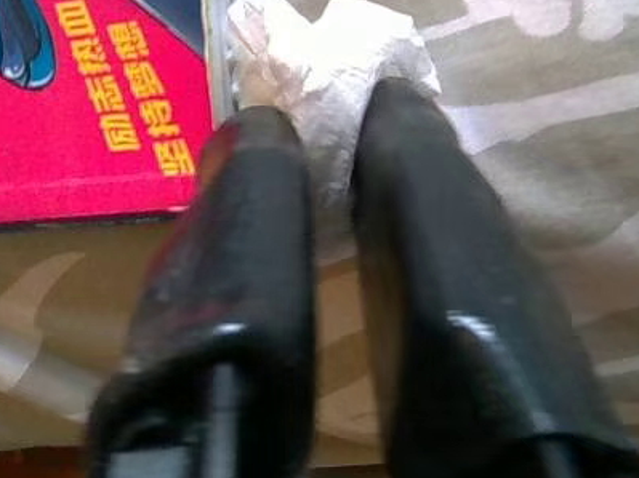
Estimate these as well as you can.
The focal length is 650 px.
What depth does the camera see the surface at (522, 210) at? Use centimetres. 10.9cm, roughly.
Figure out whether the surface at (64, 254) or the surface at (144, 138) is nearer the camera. The surface at (144, 138) is closest.
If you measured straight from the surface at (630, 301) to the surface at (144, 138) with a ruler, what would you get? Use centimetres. Around 9.1cm.
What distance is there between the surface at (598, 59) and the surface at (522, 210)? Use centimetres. About 2.8cm, straight-line.
